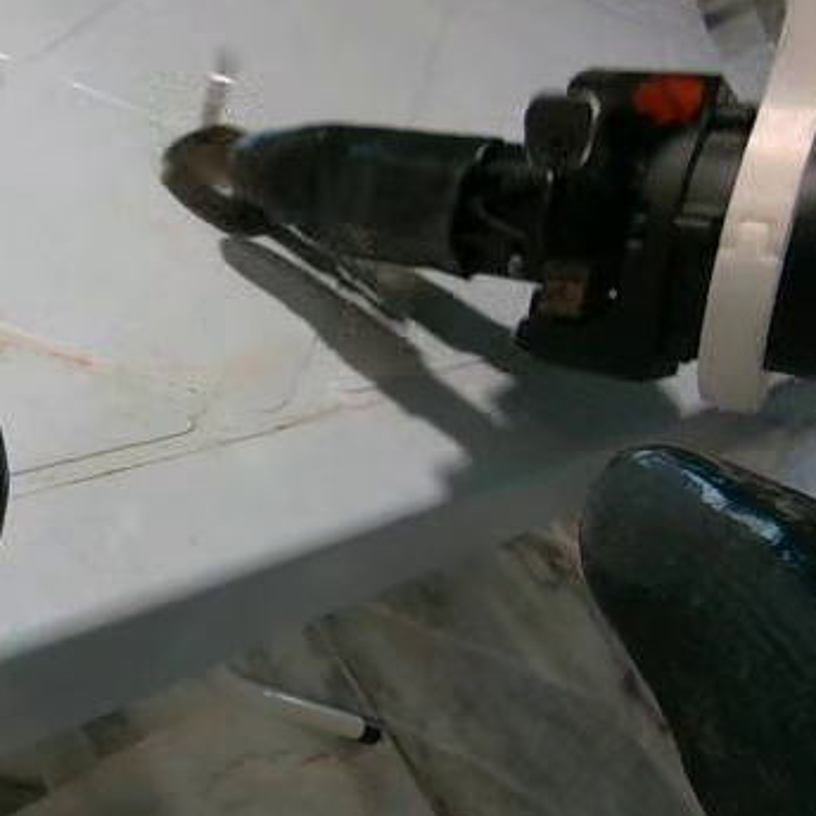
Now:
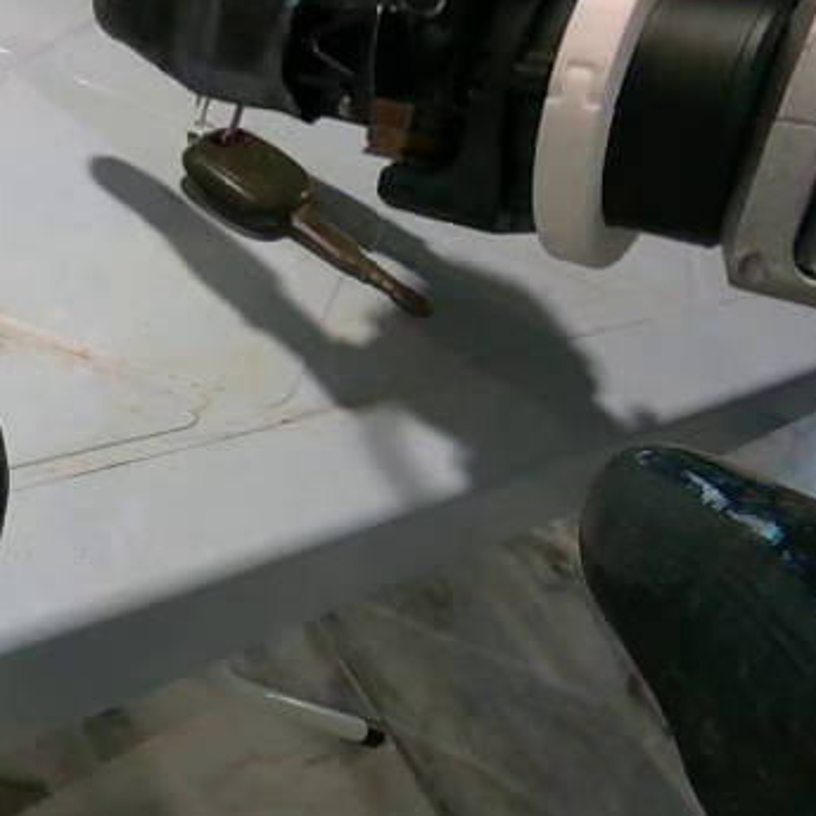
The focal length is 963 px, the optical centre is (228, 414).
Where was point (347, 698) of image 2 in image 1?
[344, 696]
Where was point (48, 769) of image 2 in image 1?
[46, 767]
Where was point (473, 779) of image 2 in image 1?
[470, 776]
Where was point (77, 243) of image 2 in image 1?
[75, 248]
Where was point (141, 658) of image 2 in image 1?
[141, 663]
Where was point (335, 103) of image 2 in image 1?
moved
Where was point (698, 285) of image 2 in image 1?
hidden
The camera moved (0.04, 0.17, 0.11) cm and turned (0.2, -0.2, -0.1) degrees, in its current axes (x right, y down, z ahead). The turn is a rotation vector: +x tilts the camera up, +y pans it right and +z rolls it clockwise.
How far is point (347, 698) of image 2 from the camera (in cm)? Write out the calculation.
Match in image 1: (344, 696)
Lens distortion: small
With the camera's turn undone = (344, 696) rotated by (-0.2, 0.2, 0.1) degrees = (347, 700)
Disparity in y = 700 - 698 = 2 px, too small to triangulate
Estimated depth ≈ 97.1 cm
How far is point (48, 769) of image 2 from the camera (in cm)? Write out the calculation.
Match in image 1: (46, 767)
Lens distortion: small
With the camera's turn undone = (46, 767) rotated by (-0.2, 0.2, 0.1) degrees = (49, 770)
Disparity in x = 49 - 48 = 1 px, too small to triangulate
Estimated depth ≈ 85.0 cm
